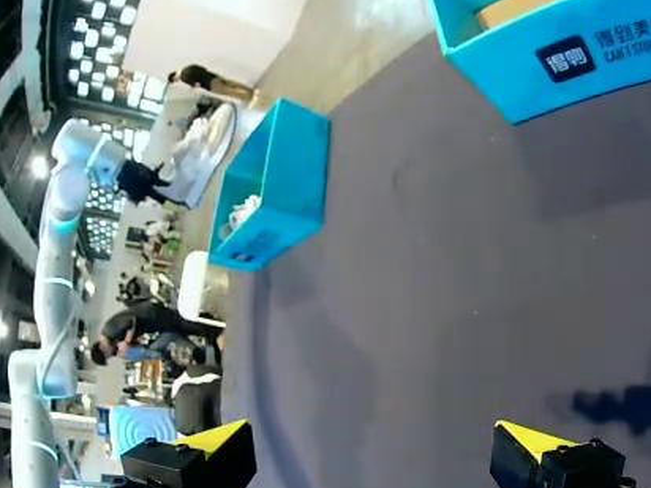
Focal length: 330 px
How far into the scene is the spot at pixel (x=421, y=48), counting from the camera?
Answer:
0.567 m
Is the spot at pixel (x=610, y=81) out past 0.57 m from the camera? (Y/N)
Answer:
N
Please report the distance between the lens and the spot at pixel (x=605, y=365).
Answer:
0.200 m
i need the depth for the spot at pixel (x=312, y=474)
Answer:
0.505 m
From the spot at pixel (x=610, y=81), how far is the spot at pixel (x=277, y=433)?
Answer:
0.843 m
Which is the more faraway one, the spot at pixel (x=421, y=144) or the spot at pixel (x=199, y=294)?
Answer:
the spot at pixel (x=199, y=294)
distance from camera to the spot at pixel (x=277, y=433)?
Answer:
0.639 m
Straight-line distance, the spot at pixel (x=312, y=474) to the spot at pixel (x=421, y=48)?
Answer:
0.851 m
